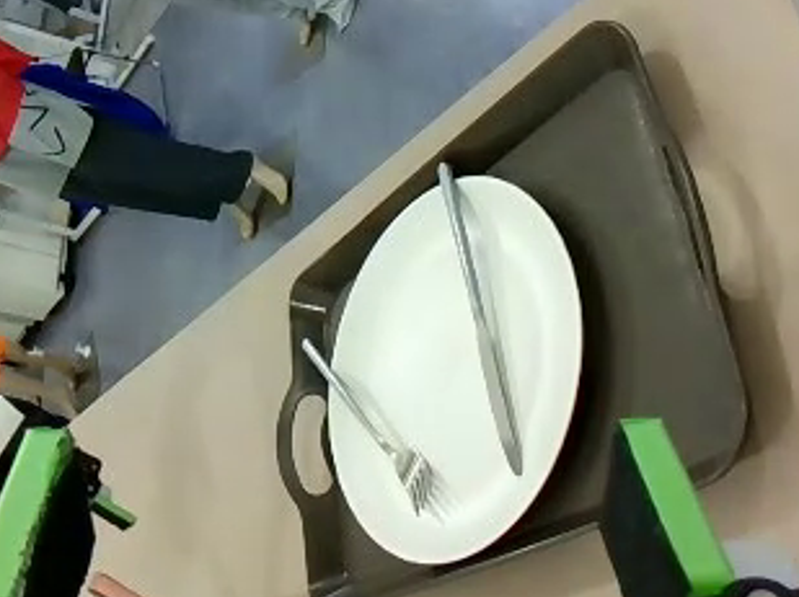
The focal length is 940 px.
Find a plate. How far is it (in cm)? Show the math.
Location: (453, 355)
Edge pixels: (443, 559), (468, 179)
Size in the image = √((468 - 443)² + (559 - 179)²) = 381 px
Actual size ≈ 25.1 cm
Depth = focal length × actual size / size in the image = 940 × 25.1 / 381 = 61.9 cm
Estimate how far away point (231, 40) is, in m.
3.446
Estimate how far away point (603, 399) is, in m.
0.515
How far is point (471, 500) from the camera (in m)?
0.564
